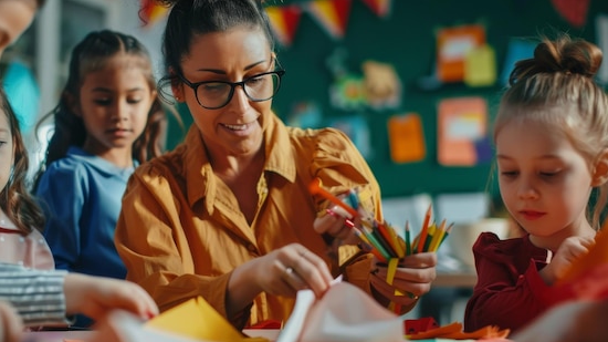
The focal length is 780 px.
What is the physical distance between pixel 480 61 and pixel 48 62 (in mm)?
2237

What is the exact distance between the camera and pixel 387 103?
411 cm

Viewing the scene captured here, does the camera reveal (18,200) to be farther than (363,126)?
No

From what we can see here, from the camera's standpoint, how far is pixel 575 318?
2.09 ft

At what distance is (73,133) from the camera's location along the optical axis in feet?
6.19

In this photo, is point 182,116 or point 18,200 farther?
point 182,116

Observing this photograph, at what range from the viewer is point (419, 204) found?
3.85 metres

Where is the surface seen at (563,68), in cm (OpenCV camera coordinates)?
(38, -15, 114)

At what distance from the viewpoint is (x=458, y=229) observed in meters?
2.41

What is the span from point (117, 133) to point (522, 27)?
264 cm

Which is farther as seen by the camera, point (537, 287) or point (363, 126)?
point (363, 126)

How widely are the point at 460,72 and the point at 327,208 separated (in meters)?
2.97

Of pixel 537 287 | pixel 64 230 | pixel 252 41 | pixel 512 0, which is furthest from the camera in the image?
pixel 512 0

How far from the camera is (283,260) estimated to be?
0.92 m

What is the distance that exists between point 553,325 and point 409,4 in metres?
3.63

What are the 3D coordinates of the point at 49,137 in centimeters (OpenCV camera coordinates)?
(-64, -8, 196)

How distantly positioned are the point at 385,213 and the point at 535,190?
282cm

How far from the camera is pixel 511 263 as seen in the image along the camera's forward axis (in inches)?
43.2

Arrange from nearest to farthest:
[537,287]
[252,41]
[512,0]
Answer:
1. [537,287]
2. [252,41]
3. [512,0]

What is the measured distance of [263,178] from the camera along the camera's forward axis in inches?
52.2

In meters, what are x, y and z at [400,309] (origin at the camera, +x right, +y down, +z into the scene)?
(0.14, 0.19, 1.10)

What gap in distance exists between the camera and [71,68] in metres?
1.90
